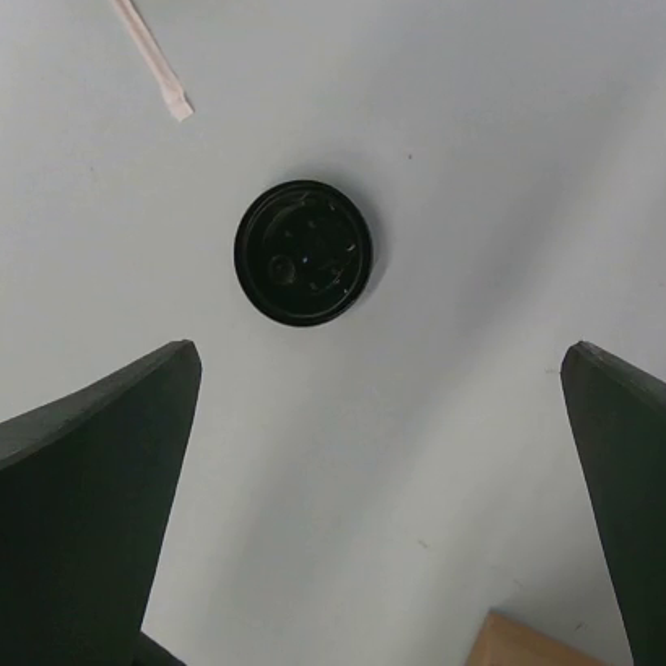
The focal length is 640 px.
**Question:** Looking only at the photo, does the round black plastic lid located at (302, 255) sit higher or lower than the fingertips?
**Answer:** Higher.

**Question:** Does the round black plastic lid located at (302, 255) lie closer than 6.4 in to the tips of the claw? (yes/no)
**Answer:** No.

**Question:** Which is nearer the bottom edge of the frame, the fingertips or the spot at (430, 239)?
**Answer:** The fingertips.

